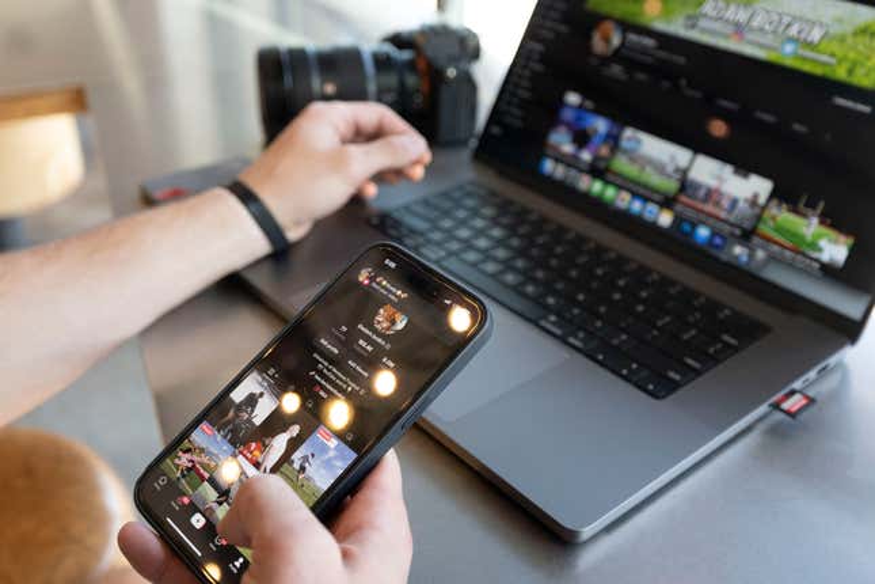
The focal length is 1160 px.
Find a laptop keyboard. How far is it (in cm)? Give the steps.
Location: (575, 287)
Endpoints: (375, 216), (727, 357)
Size in the image = √((727 - 375)² + (357 - 216)²) = 379 px
Real size ≈ 24.6 cm
Depth = focal length × real size / size in the image = 1160 × 24.6 / 379 = 75.3 cm
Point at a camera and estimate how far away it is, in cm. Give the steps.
Location: (383, 79)
Endpoints: (258, 79), (472, 79)
Size in the image = 472 - 258 = 214 px
Real size ≈ 17.0 cm
Depth = focal length × real size / size in the image = 1160 × 17.0 / 214 = 92.1 cm
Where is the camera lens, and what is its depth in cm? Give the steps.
Location: (335, 80)
Endpoints: (259, 84), (418, 74)
Size in the image = √((418 - 259)² + (84 - 74)²) = 159 px
Real size ≈ 12.4 cm
Depth = focal length × real size / size in the image = 1160 × 12.4 / 159 = 90.5 cm
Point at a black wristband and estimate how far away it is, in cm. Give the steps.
Location: (261, 215)
Endpoints: (235, 181), (286, 249)
Size in the image = √((286 - 235)² + (249 - 181)²) = 85 px
Real size ≈ 5.7 cm
Depth = focal length × real size / size in the image = 1160 × 5.7 / 85 = 77.8 cm
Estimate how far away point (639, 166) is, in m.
0.806
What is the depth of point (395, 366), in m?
0.617
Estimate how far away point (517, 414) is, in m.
0.657
